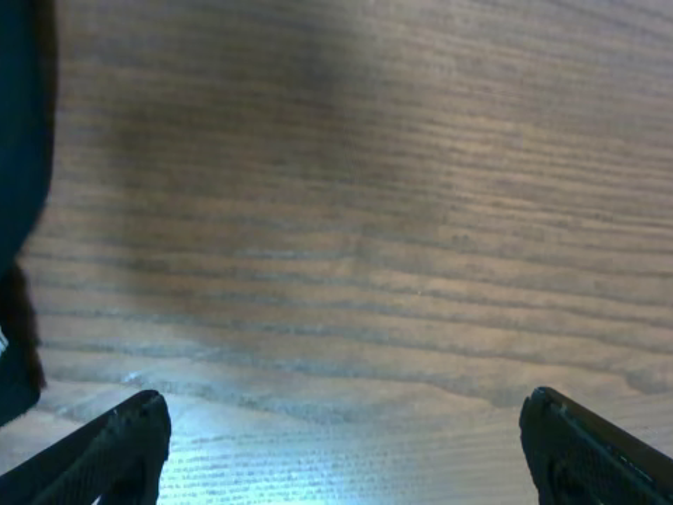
Prompt: What is the distance between the camera and point 154,296?
Response: 0.175 metres

Prompt: Report the depth value at point 216,439.
Response: 0.181 metres

Prompt: Is point 456,379 at less than 0.1 metres from the camera? Write 1 for yes and 0 for no.
Response: 0

Prompt: is the camera less than 0.1 metres away from point 376,305
Write 1 for yes and 0 for no.
Response: 0

Prompt: i need the depth for point 23,177
Response: 0.155 metres

Prompt: Guess how far point 132,366 is from the lens.
Response: 0.173 metres

Prompt: Report the depth value at point 317,254.
Response: 0.192 metres

